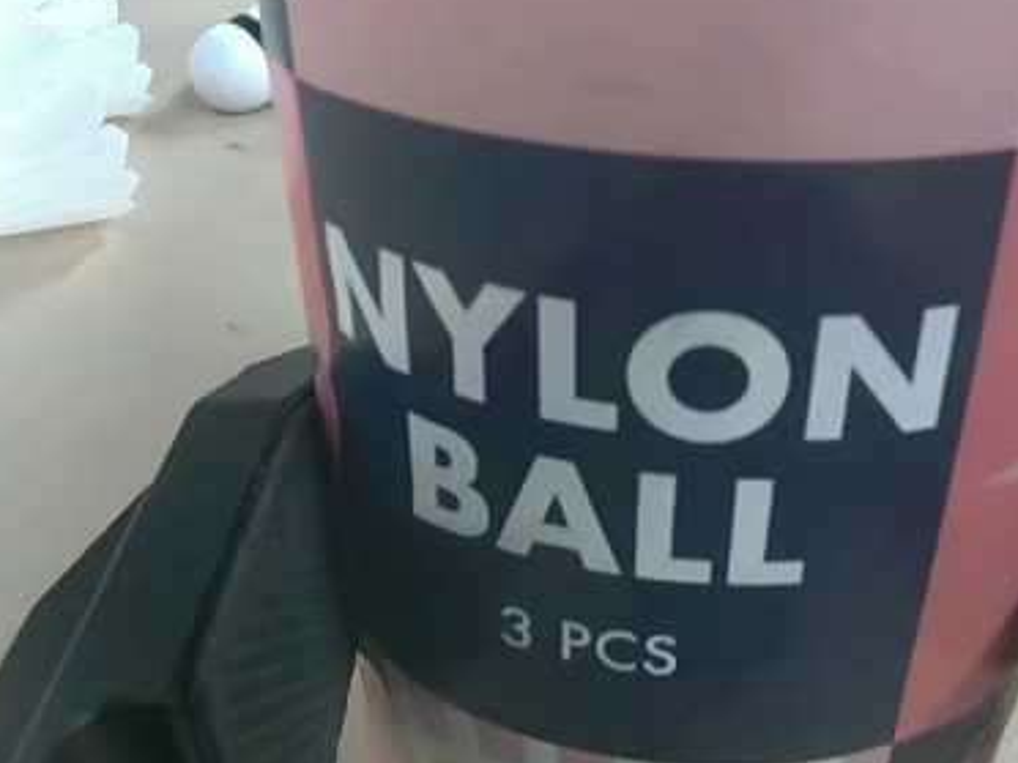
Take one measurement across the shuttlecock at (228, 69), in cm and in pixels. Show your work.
True size ≈ 2.4 cm
Endpoints: (220, 27), (238, 112)
Size in the image = √((238 - 220)² + (112 - 27)²) = 87 px
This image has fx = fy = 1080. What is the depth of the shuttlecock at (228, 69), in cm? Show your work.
Distance = focal length · true size / size in the image = 1080 · 2.4 / 87 = 29.8 cm
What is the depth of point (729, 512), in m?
0.060
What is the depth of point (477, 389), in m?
0.061
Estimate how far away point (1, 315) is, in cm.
21.8
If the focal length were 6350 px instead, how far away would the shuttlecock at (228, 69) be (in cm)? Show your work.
Distance = focal length · true size / size in the image = 6350 · 2.4 / 87 = 175.2 cm
